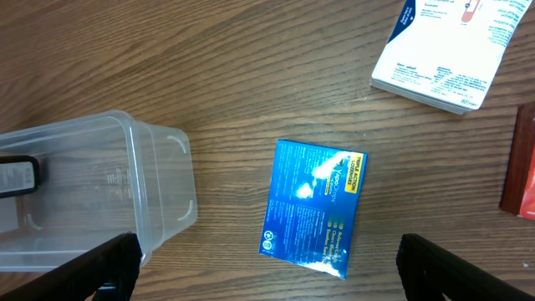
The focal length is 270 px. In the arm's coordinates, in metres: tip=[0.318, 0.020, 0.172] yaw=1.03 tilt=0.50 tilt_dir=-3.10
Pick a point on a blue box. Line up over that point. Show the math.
Blue box: at (318, 171)
Where the gripper would land: (314, 185)
Offset right in the image ≈ 0.003 m
Offset up in the image ≈ 0.012 m
Image right, in the arm's axes = (cos(yaw), sin(yaw)) = (cos(1.03), sin(1.03)) = (0.515, 0.857)
Image up, in the arm's axes = (-sin(yaw), cos(yaw)) = (-0.857, 0.515)
Move = offset right × image right + offset up × image up = 0.003 × (0.515, 0.857) + 0.012 × (-0.857, 0.515) = (-0.009, 0.009) m
Goal = tip + move = (0.318, 0.020) + (-0.009, 0.009) = (0.309, 0.029) m
Distance to move = √((-0.009)² + 0.009²) = 0.013 m
Lined up to begin with (within 0.02 m)? 0.013 < 0.02, so yes
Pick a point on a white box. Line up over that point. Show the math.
White box: at (445, 48)
Where the gripper would land: (314, 185)
Offset right in the image ≈ 0.097 m
Offset up in the image ≈ 0.108 m
Image right, in the arm's axes = (cos(yaw), sin(yaw)) = (cos(1.03), sin(1.03)) = (0.515, 0.857)
Image up, in the arm's axes = (-sin(yaw), cos(yaw)) = (-0.857, 0.515)
Move = offset right × image right + offset up × image up = 0.097 × (0.515, 0.857) + 0.108 × (-0.857, 0.515) = (-0.043, 0.139) m
Goal = tip + move = (0.318, 0.020) + (-0.043, 0.139) = (0.275, 0.159) m
Distance to move = √((-0.043)² + 0.139²) = 0.145 m
Lined up to begin with (within 0.02 m)? 0.145 ≥ 0.02, so no
